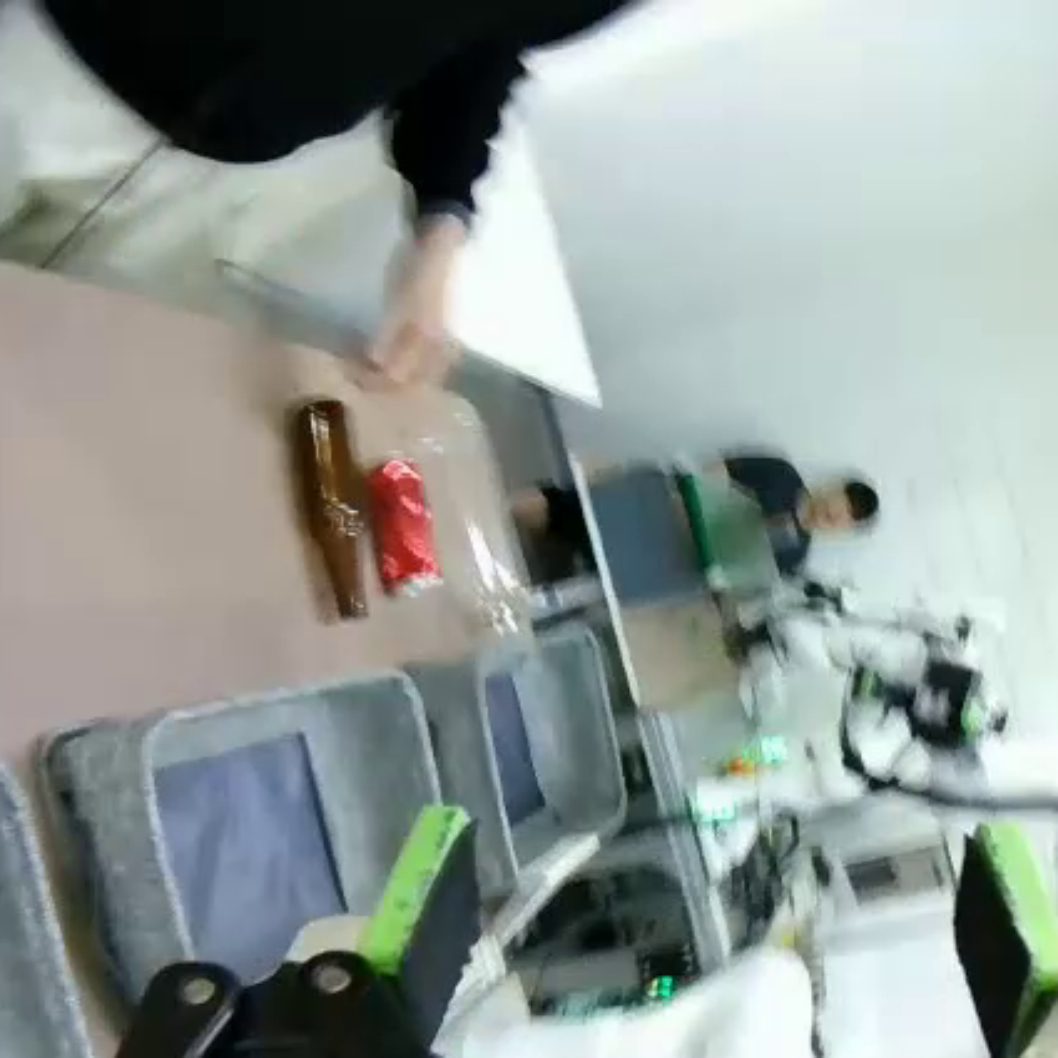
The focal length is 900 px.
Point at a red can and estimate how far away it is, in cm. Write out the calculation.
Location: (399, 511)
Edge pixels: (393, 458), (412, 591)
Size in the image = sqrt((412 - 393)**2 + (591 - 458)**2) = 134 px
Actual size ~ 13.0 cm
Depth = focal length * actual size / size in the image = 900 * 13.0 / 134 = 87.3 cm
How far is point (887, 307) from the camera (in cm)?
352.4
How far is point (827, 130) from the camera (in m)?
2.34
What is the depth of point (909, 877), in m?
2.76
